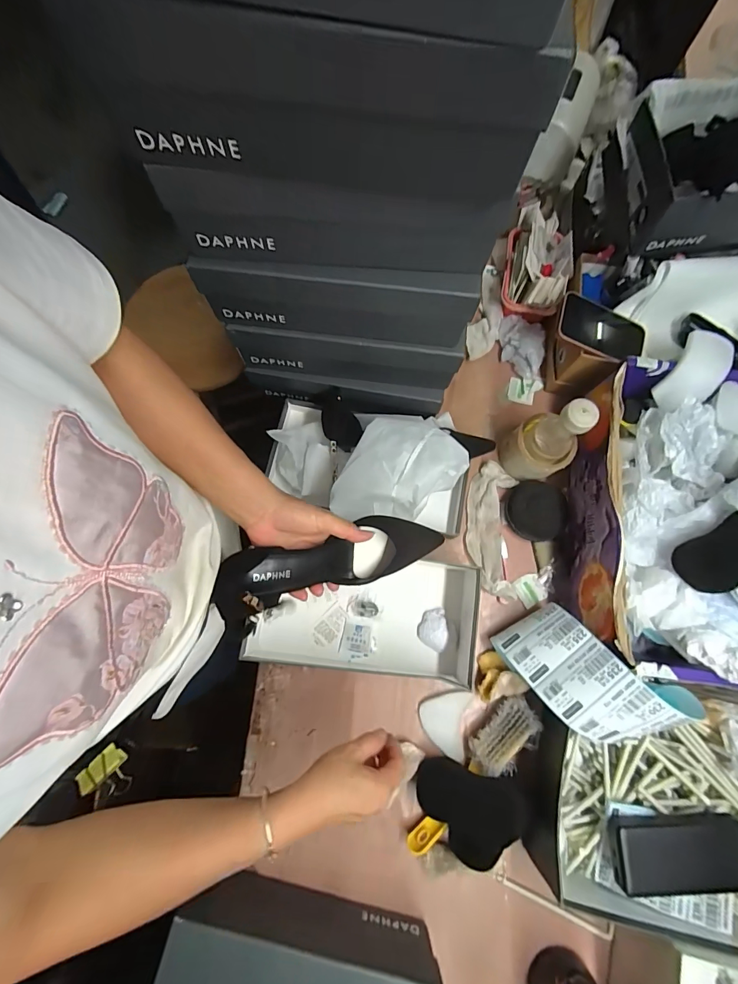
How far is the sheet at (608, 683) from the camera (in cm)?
50.6
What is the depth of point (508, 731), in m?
0.53
